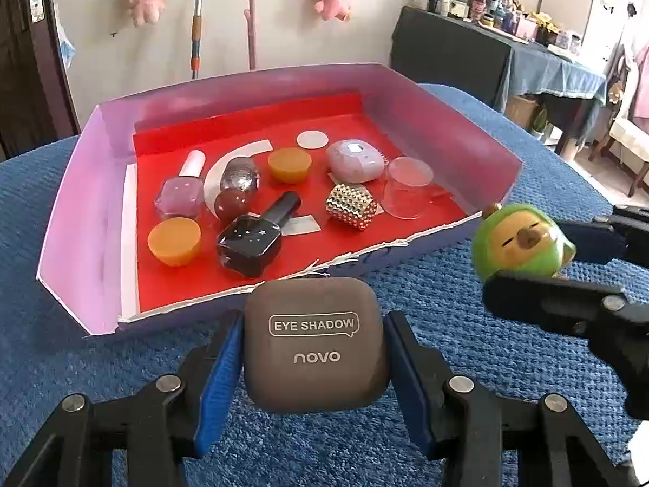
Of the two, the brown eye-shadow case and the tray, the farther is the tray.
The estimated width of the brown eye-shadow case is 4.6 centimetres.
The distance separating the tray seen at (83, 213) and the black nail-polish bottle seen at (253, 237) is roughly 12.5 centimetres.
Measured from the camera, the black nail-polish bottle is 20.4 centimetres away.
